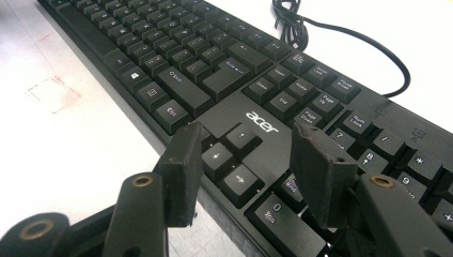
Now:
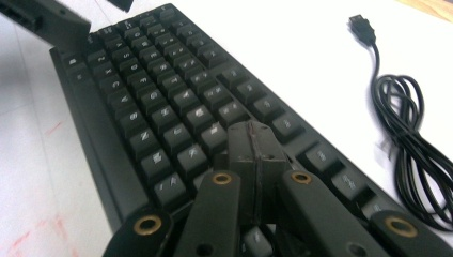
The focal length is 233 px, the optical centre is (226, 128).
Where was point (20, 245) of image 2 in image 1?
[33, 90]
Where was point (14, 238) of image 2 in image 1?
[27, 87]
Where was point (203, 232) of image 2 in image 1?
on the gripper
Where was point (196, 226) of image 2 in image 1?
on the gripper
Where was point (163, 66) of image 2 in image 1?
out of view
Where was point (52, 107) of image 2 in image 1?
[39, 27]
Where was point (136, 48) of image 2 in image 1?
out of view
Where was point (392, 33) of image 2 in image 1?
out of view
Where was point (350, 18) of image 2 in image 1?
out of view
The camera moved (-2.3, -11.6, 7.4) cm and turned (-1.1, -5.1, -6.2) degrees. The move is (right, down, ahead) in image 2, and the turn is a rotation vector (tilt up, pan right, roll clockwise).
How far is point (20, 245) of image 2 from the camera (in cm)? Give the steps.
In image 1: (33, 90)
Lens distortion: small
Corrected for the turn = (33, 90) rotated by (1.1, 5.1, 6.2) degrees = (70, 70)
Disparity in y = 70 − 245 = -175 px
Pixels from centre = 70 − 128 = -58 px
Depth = (focal length × move down − pixels from centre × move ahead) ÷ disparity = (233 × (-11.6) − (-58) × 7.4) ÷ (-175) = (-2702.8 − (-429.2)) ÷ (-175) = -2273.6 ÷ (-175) = 13.0 cm
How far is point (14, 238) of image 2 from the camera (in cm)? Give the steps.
In image 1: (27, 87)
Lens distortion: small
Corrected for the turn = (27, 87) rotated by (1.1, 5.1, 6.2) degrees = (65, 66)
Disparity in y = 66 − 238 = -172 px
Pixels from centre = 66 − 128 = -62 px
Depth = (focal length × move down − pixels from centre × move ahead) ÷ disparity = (233 × (-11.6) − (-62) × 7.4) ÷ (-172) = (-2702.8 − (-458.8)) ÷ (-172) = -2244 ÷ (-172) = 13.0 cm
